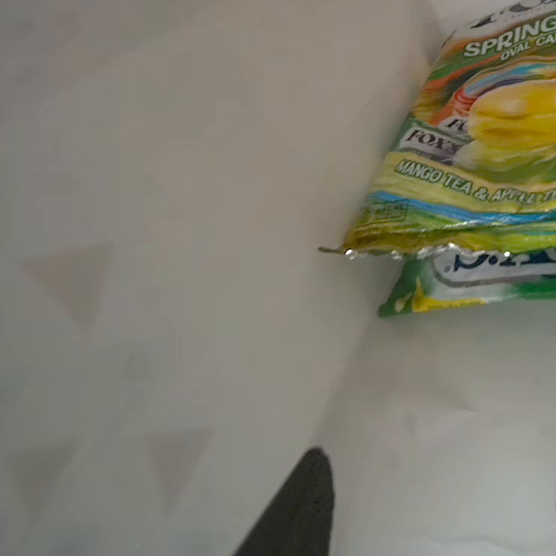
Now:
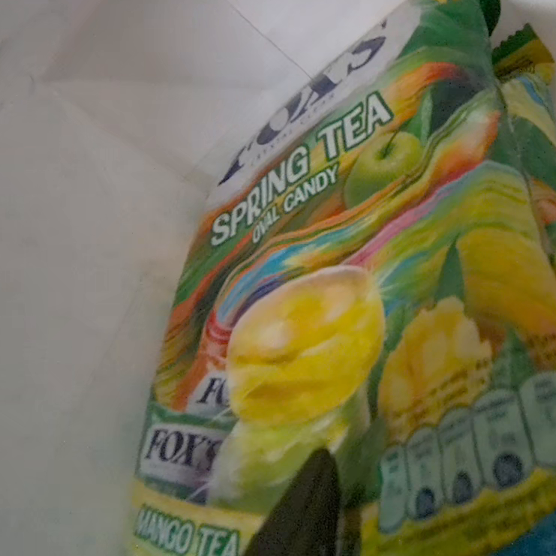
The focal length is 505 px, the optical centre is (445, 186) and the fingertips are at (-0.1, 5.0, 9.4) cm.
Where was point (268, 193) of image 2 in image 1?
[521, 35]
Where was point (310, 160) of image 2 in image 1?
out of view
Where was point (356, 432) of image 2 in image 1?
out of view
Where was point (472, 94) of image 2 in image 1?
out of view
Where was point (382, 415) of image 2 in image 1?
out of view
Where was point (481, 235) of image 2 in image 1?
out of view
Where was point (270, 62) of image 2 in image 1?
out of view
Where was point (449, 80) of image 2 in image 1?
out of view
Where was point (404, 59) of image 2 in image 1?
out of view
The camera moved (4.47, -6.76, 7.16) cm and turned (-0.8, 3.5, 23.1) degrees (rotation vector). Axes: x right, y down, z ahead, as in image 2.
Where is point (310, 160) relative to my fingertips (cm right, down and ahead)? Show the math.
Match in image 1: out of view, so can't triangulate
Depth ≈ 13.9 cm
Right of the camera = (x − centre x) × depth ÷ focal length = (310 − 445) × 13.9 ÷ 505 = -3.7 cm
Down from the camera = (y − centre y) × depth ÷ focal length = (160 − 186) × 13.9 ÷ 505 = -0.7 cm
Offset = (right, down, depth) − fingertips = (-3.7, -0.7, 13.9) − (-0.1, 5.0, 9.4) = (-3.6, -5.7, 4.5) cm
Is that point where the fingertips would close? no
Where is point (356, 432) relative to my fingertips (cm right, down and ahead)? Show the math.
Match in image 1: out of view, so can't triangulate
Depth ≈ 9.0 cm
Right of the camera ≈ -1.6 cm
Down from the camera ≈ 4.1 cm
Offset = (right, down, depth) − fingertips = (-1.6, 4.1, 9.0) − (-0.1, 5.0, 9.4) = (-1.5, -0.9, -0.4) cm
Is that point where the fingertips would close? maybe
